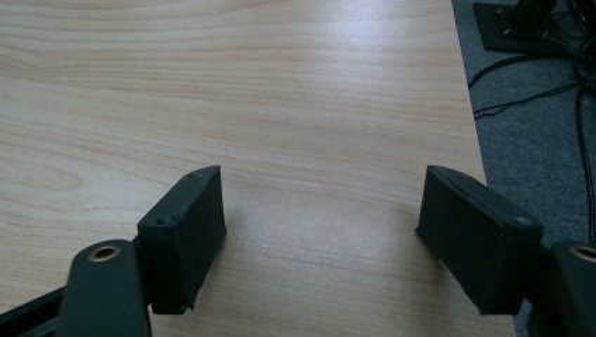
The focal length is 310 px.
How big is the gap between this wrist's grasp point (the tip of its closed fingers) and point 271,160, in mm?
22

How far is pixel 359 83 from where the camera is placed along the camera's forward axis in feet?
0.465

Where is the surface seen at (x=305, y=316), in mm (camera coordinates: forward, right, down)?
(92, 2, 45)

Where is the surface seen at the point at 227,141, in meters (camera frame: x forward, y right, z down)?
(0.125, -0.029, -0.011)

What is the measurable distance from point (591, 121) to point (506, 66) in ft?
1.086

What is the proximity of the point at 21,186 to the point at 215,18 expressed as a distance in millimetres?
120

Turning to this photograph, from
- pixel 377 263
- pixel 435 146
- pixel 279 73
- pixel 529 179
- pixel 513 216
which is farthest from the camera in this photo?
pixel 529 179

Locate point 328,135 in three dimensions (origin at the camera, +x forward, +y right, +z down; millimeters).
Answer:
(126, 13, -14)

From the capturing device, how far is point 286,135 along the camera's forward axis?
127 millimetres

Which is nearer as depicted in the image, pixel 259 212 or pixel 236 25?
pixel 259 212

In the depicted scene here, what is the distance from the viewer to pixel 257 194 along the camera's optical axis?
0.113 metres

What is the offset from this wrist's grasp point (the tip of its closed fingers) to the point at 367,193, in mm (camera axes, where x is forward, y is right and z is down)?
(0, 17, 3)

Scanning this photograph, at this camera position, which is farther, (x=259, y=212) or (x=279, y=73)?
(x=279, y=73)

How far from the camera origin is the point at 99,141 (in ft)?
0.412

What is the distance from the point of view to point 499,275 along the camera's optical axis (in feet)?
0.210

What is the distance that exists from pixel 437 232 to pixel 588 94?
145.5 cm

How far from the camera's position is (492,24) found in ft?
4.157

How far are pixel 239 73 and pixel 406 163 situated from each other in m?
0.087

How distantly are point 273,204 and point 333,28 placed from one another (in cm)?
10.6

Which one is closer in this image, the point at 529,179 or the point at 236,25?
the point at 236,25

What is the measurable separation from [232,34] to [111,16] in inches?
2.84

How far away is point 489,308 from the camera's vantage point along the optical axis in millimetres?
67

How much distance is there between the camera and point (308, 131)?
12.8cm

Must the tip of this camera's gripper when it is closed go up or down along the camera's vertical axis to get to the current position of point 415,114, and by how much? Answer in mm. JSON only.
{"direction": "up", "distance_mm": 30}

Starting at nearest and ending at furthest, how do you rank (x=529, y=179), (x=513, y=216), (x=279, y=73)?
(x=513, y=216) < (x=279, y=73) < (x=529, y=179)

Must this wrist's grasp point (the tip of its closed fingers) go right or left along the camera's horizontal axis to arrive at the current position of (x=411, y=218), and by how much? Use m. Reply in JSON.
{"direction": "right", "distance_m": 0.031}

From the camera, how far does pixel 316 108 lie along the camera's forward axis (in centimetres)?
13.4
